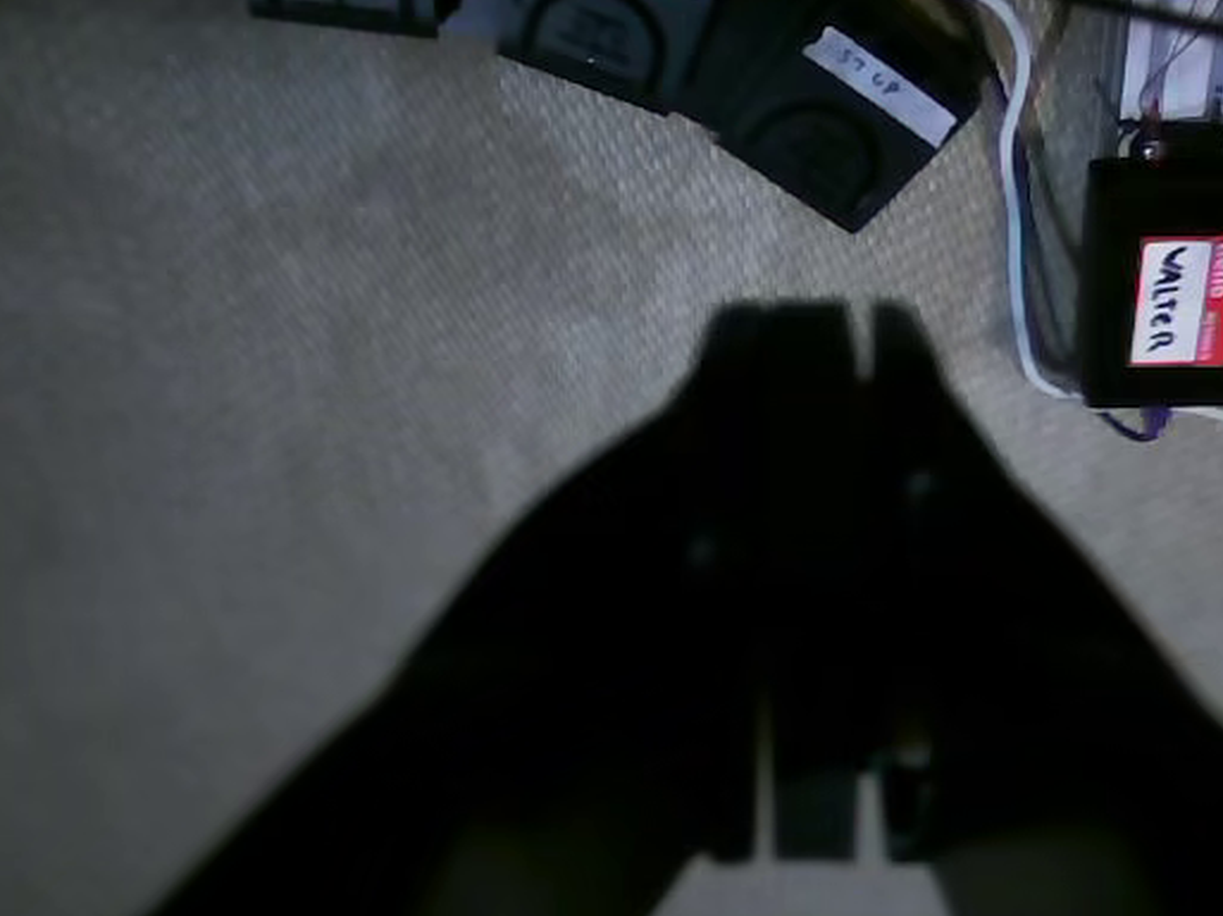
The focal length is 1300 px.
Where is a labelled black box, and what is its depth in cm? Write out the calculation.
Position in the image: (1188, 289)
Edge pixels: (1177, 403), (1198, 132)
Size in pixels = √((1198 - 1177)² + (403 - 132)²) = 272 px
Physical size ≈ 12.3 cm
Distance from the camera = focal length · physical size / size in pixels = 1300 · 12.3 / 272 = 58.8 cm
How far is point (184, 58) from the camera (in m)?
0.575
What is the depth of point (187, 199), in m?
0.615
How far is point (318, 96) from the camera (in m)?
0.585
